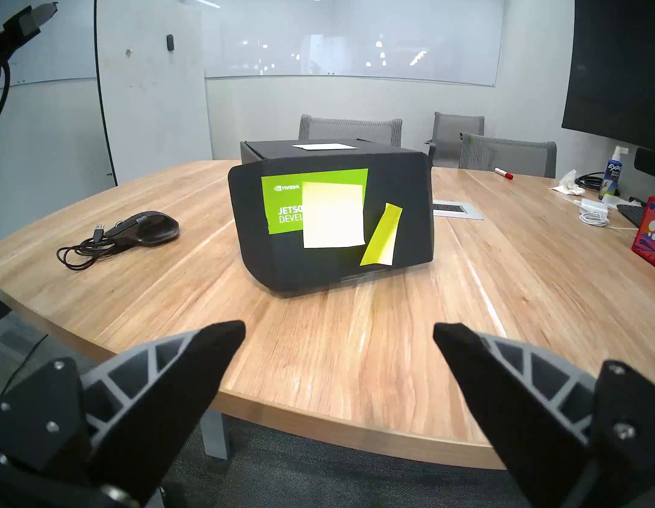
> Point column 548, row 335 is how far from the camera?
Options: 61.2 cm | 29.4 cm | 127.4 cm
29.4 cm
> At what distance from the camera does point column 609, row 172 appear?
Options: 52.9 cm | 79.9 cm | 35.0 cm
79.9 cm
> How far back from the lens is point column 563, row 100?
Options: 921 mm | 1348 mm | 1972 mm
1348 mm
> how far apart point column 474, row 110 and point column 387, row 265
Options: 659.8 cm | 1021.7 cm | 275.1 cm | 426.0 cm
275.1 cm
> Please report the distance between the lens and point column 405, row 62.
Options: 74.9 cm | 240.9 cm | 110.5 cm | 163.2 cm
240.9 cm
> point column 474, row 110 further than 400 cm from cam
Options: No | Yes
No
